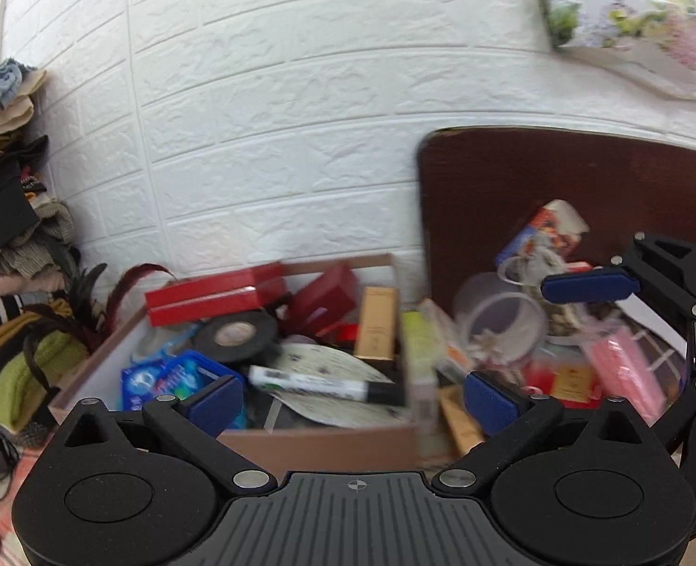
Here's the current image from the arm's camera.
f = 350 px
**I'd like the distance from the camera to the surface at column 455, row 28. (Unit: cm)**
28.8 centimeters.

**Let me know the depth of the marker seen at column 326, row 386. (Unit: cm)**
About 25.5 centimeters.

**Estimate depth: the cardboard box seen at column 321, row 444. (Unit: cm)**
It's about 17.8 centimeters away.

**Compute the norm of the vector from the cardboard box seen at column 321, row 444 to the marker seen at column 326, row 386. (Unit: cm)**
About 7.7 centimeters.

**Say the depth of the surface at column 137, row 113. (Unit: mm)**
The camera is 341 millimeters from the surface at column 137, row 113.

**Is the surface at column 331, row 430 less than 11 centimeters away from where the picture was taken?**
no

